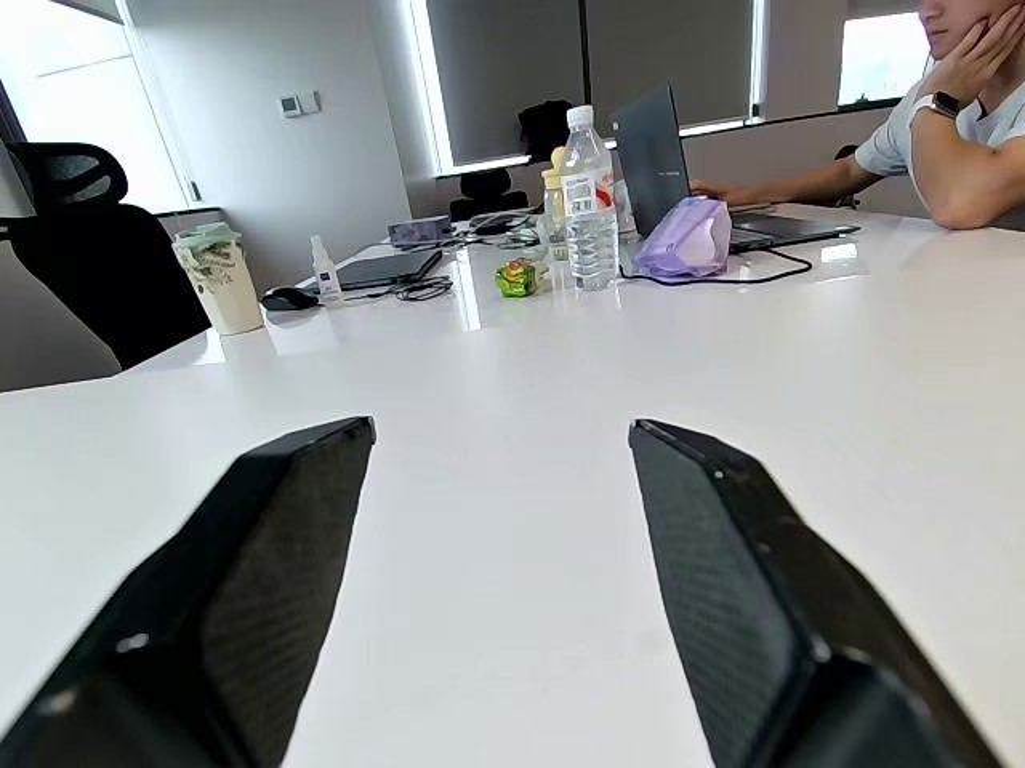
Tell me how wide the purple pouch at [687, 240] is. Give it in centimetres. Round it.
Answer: about 11 centimetres
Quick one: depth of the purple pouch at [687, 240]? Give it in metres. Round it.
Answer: about 0.62 metres
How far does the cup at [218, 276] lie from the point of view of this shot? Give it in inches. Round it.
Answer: about 27 inches
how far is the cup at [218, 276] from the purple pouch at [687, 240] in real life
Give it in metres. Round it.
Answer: about 0.65 metres
